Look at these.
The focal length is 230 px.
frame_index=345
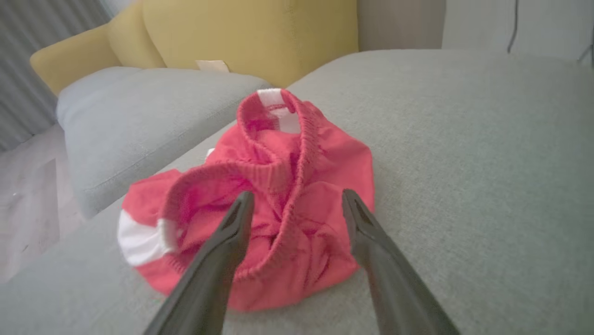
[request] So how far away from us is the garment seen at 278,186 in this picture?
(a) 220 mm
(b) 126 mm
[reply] (b) 126 mm
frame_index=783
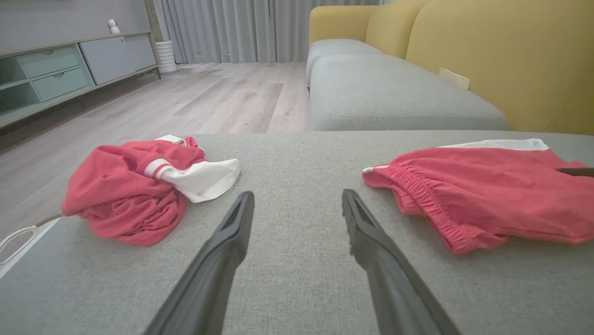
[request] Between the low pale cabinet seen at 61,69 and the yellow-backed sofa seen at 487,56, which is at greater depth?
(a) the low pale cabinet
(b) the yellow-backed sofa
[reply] (a) the low pale cabinet
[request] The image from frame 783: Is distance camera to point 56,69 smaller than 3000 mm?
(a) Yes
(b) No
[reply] (a) Yes
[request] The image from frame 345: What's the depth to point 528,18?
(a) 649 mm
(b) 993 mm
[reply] (a) 649 mm
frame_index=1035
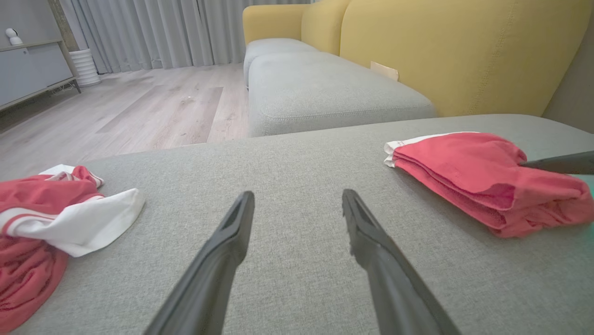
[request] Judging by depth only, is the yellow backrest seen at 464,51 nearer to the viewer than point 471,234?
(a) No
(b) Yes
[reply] (a) No
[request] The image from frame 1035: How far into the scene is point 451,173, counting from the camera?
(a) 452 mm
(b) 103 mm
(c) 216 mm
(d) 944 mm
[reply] (c) 216 mm
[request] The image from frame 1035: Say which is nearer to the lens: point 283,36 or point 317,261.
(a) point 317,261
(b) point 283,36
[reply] (a) point 317,261
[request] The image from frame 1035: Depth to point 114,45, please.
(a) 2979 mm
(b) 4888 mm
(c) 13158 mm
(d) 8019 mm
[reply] (a) 2979 mm
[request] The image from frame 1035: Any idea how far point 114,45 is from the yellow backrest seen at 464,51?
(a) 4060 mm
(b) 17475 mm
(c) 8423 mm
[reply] (a) 4060 mm
